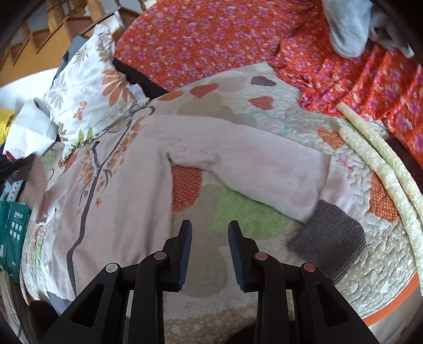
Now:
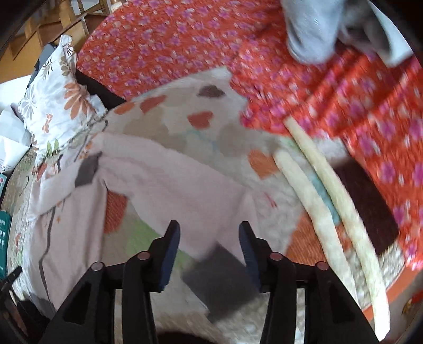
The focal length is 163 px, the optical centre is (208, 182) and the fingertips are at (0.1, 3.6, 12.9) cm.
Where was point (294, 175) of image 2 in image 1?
[361, 144]
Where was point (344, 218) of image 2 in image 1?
[401, 177]
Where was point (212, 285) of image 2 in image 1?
[327, 245]
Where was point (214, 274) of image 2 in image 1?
[325, 232]
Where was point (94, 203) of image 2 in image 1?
[157, 177]
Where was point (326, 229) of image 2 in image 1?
[393, 183]
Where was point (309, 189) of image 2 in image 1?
[375, 155]
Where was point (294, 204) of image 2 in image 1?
[364, 168]
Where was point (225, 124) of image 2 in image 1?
[287, 107]
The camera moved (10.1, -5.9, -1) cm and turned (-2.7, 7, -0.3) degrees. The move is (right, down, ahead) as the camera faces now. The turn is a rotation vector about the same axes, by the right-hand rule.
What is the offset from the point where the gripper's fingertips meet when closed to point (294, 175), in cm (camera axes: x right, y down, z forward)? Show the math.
Match in image 1: (361, 144)
Lens distortion: too large to triangulate
Estimated depth ≈ 20.1 cm
Right of the camera ≈ 11.8 cm
Down from the camera ≈ -0.9 cm
Offset = (right, down, depth) - fingertips = (11.8, -0.9, 20.1) - (0.1, 3.6, 12.9) = (11.7, -4.5, 7.2) cm
Between the fingers? no
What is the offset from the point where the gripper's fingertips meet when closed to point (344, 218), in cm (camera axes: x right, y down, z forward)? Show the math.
Match in image 1: (401, 177)
Lens distortion: too large to triangulate
Estimated depth ≈ 15.3 cm
Right of the camera ≈ 17.7 cm
Down from the camera ≈ 4.7 cm
Offset = (right, down, depth) - fingertips = (17.7, 4.7, 15.3) - (0.1, 3.6, 12.9) = (17.6, 1.1, 2.4) cm
Between the fingers? no
